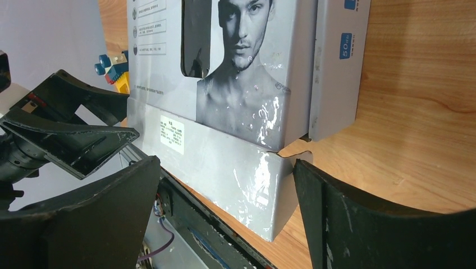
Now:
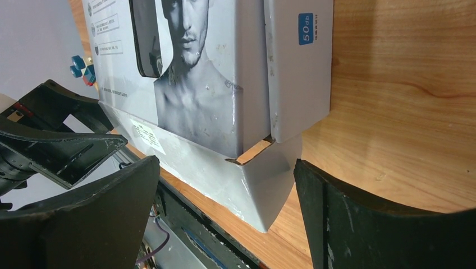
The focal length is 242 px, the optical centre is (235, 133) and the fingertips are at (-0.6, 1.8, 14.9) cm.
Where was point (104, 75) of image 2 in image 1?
[140, 74]
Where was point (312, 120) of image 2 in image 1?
[340, 126]
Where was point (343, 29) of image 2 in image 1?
[374, 49]
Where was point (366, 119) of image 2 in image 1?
[388, 128]
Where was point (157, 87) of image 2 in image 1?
[200, 86]
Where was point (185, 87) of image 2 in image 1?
[232, 87]
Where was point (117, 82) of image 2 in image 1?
[153, 81]
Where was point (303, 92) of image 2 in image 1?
[338, 100]
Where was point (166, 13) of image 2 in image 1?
[222, 22]
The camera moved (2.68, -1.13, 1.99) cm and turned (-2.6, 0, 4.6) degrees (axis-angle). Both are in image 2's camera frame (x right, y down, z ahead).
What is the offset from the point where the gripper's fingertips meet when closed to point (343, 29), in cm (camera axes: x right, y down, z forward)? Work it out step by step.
Same point in image 1: (374, 49)
Lens distortion: small
Without the rotation = (374, 49) rotated by (2.6, 0, -4.6) degrees = (369, 25)
Shift in x = 369 - 343 = 26 px
Pixels from centre = 369 - 235 = 134 px
Depth = (focal length · move right - pixels from centre · move ahead) / shift = (242 · 2.68 - 134 · 1.99) / 26 = (648.56 - 266.66) / 26 = 381.9 / 26 = 14.7 cm
Right of the camera ≈ 6.7 cm
Down from the camera ≈ -6.4 cm
From the fingertips = (right, down, depth) - fingertips = (6.7, -6.4, 14.7) - (-0.6, 1.8, 14.9) = (7.3, -8.2, -0.2) cm
Between the fingers? no
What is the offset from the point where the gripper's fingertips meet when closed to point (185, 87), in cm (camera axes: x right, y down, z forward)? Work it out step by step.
Same point in image 1: (232, 87)
Lens distortion: small
Without the rotation = (232, 87) rotated by (2.6, 0, -4.6) degrees = (228, 76)
Shift in x = 228 - 185 = 43 px
Pixels from centre = 228 - 235 = -7 px
Depth = (focal length · move right - pixels from centre · move ahead) / shift = (242 · 2.68 - (-7) · 1.99) / 43 = (648.56 - (-13.93)) / 43 = 662.49 / 43 = 15.4 cm
Right of the camera = (x - centre x) · depth / focal length = (185 - 235) · 15.4 / 242 = -3.2 cm
Down from the camera = (y - centre y) · depth / focal length = (87 - 133) · 15.4 / 242 = -2.9 cm
From the fingertips = (right, down, depth) - fingertips = (-3.2, -2.9, 15.4) - (-0.6, 1.8, 14.9) = (-2.6, -4.7, 0.5) cm
Between the fingers? no
